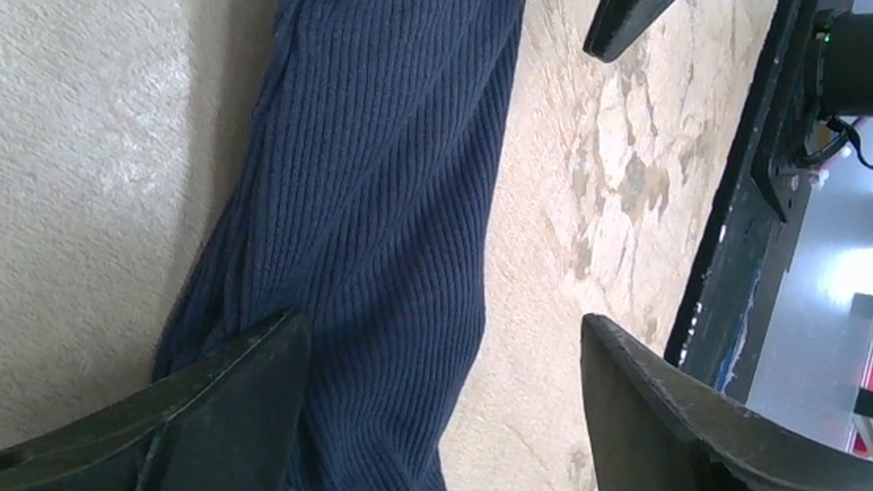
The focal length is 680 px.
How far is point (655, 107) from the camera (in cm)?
29.1
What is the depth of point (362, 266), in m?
0.153
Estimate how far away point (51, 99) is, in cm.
11.3
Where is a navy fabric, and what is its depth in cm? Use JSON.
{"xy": [346, 236], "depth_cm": 14.8}
